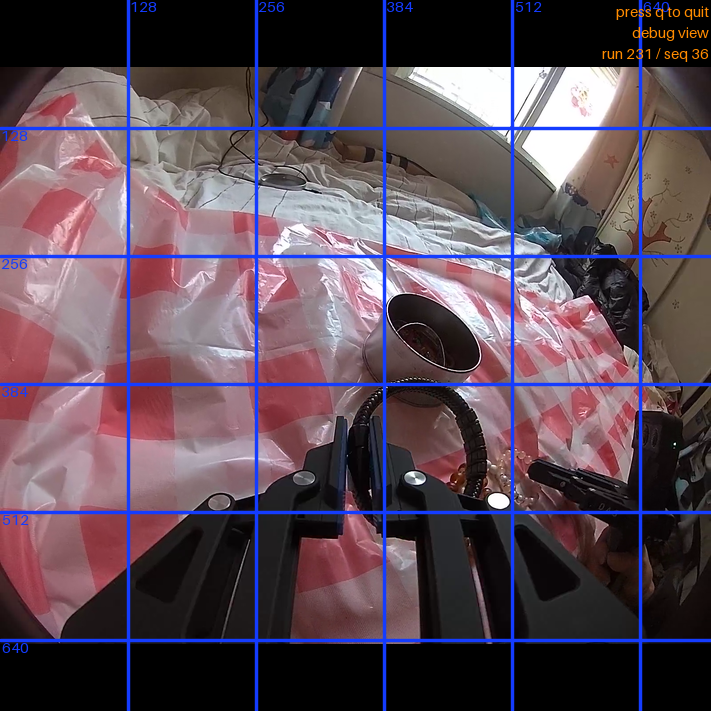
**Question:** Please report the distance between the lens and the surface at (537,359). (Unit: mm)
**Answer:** 355

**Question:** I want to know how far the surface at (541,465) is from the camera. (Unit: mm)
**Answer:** 195

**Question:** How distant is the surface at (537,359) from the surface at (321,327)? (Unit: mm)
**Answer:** 337

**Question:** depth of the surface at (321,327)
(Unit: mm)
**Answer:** 225

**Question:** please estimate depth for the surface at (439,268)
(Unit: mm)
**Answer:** 420

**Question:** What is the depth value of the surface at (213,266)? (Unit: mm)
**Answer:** 214

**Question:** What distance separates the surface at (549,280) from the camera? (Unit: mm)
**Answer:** 793

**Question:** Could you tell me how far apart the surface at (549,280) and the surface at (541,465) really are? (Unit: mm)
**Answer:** 898

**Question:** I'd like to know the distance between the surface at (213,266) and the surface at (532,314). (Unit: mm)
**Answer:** 577

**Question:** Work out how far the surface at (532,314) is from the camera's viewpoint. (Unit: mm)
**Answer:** 490

